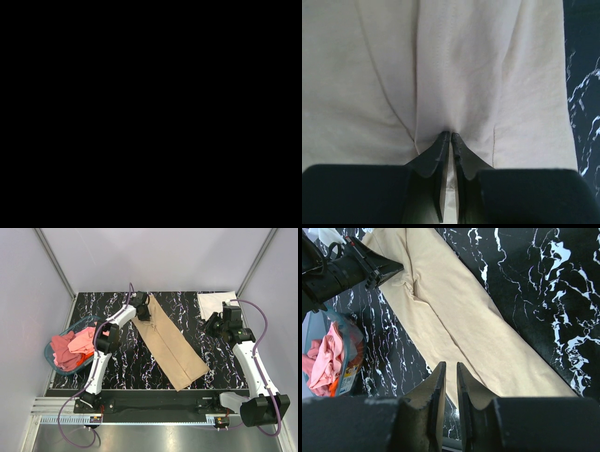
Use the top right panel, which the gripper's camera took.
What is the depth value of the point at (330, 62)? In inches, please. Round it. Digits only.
4
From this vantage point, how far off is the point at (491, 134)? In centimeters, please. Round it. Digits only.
16
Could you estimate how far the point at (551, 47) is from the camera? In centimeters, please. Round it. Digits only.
15
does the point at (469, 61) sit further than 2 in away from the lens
yes
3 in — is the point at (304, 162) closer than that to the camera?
no
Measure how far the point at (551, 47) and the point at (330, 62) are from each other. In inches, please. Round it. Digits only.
7
